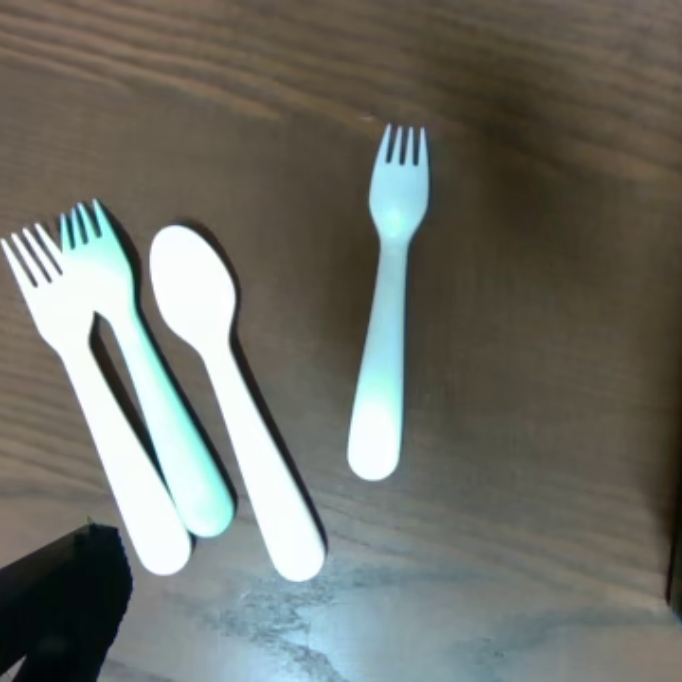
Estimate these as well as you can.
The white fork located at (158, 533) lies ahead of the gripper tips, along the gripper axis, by 12 cm.
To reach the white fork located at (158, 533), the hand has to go left.
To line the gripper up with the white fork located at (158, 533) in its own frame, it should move 10 cm left and 11 cm down.
